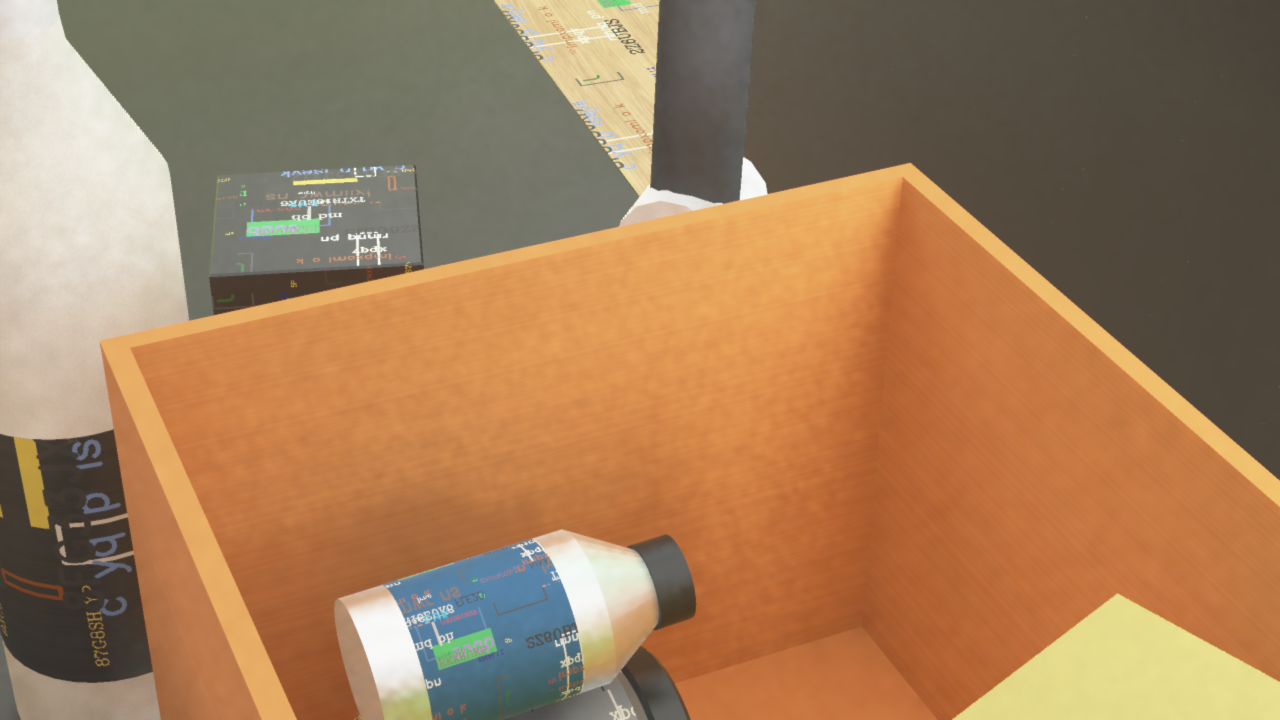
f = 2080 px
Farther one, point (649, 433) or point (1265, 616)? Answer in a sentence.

Point (649, 433) is further away.

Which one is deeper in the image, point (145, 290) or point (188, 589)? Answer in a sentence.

Point (145, 290) is farther.

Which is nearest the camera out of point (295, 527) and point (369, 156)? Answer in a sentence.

Point (295, 527) is the nearer one.

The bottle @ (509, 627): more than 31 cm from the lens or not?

yes

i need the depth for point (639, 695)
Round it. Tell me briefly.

Roughly 72 cm.

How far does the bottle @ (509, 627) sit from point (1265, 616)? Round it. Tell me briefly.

Close to 23 cm.

